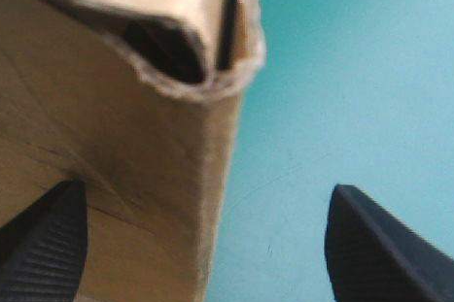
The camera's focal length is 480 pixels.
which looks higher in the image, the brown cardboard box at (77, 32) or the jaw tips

The brown cardboard box at (77, 32) is higher in the image.

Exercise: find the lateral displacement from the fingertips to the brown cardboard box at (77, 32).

Something like 21 mm left.

